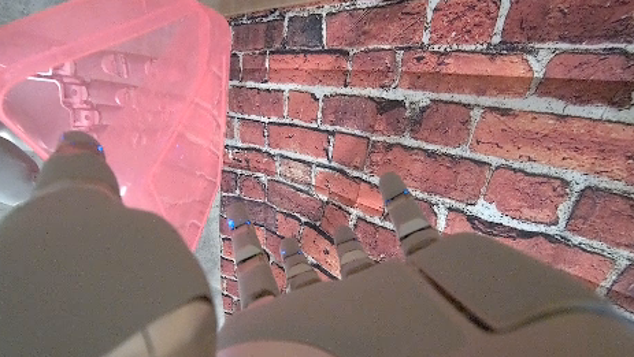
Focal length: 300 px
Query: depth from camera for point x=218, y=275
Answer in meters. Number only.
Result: 0.986
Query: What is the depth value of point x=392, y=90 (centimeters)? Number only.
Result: 57.0
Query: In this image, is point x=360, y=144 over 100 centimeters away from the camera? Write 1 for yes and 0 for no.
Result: 0
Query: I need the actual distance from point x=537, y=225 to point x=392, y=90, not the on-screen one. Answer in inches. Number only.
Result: 11.1
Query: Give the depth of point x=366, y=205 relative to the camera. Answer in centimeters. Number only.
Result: 60.3
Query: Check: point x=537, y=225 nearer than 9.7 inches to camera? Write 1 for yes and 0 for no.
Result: 0
